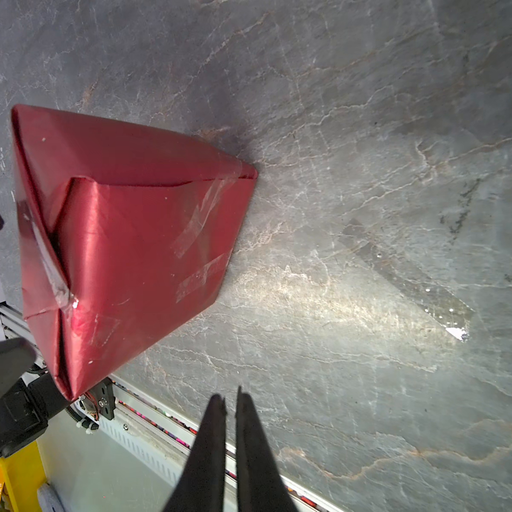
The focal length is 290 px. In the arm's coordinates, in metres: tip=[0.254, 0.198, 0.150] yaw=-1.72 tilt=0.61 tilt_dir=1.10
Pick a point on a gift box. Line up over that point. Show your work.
Gift box: at (132, 198)
Where the gripper would land: (334, 272)
Error right in the picture ≈ -0.066 m
Error up in the picture ≈ 0.058 m
Picture right, in the arm's axes = (cos(yaw), sin(yaw)) = (cos(-1.72), sin(-1.72)) = (-0.149, -0.989)
Picture up, in the arm's axes = (-sin(yaw), cos(yaw)) = (0.989, -0.149)
Move = error right × picture right + error up × picture up = -0.066 × (-0.149, -0.989) + 0.058 × (0.989, -0.149) = (0.067, 0.057) m
New position = tip + move = (0.254, 0.198) + (0.067, 0.057) = (0.321, 0.255) m
Length of the move = √(0.067² + 0.057²) = 0.088 m
Lined up before the move (within 0.02 m)? 0.088 ≥ 0.02, so no
